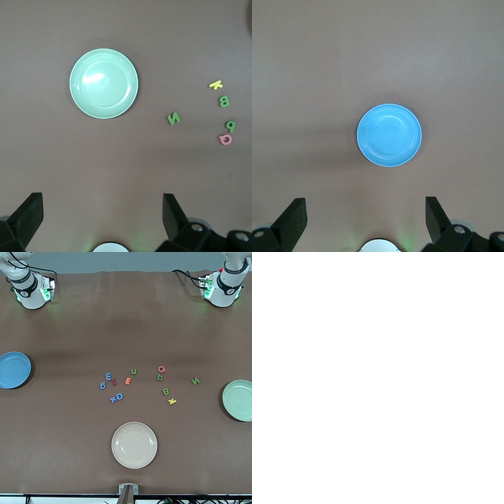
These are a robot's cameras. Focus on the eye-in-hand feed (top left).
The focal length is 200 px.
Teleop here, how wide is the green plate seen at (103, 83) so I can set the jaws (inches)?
7.9
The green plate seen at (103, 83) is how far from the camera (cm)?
60.9
